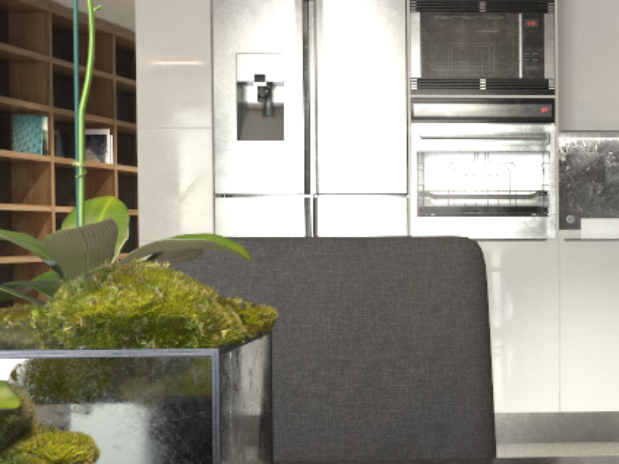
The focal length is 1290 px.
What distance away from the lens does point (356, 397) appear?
143cm

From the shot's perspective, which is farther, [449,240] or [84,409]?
[449,240]

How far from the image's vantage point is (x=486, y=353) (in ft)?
4.70

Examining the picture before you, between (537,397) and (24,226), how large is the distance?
4225 millimetres

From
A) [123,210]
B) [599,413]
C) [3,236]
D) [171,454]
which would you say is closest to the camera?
[171,454]

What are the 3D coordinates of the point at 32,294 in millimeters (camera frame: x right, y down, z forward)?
(-1743, 414, 8883)

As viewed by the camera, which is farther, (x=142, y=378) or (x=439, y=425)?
(x=439, y=425)

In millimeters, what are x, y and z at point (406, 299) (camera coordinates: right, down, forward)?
(107, 75, 1447)

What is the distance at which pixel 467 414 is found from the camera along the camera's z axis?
4.64 ft

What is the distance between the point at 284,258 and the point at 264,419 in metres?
0.75

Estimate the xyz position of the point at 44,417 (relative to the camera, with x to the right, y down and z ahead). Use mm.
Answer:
(-119, 86, 628)

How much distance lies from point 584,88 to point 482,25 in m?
0.60

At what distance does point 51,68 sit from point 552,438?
14.8 feet

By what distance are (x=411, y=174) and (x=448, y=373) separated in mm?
4565

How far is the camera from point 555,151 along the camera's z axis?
587 centimetres

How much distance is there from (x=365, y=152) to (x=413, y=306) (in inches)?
180

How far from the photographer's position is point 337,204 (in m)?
5.99

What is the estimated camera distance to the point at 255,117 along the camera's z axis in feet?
20.2

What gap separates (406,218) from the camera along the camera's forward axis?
5.97 meters

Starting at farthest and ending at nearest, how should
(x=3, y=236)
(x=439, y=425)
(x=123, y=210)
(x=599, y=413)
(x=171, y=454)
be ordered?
1. (x=599, y=413)
2. (x=439, y=425)
3. (x=123, y=210)
4. (x=3, y=236)
5. (x=171, y=454)

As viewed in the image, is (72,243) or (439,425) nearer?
(72,243)

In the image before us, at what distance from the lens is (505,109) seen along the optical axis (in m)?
5.91

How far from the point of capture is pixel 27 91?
8891 mm
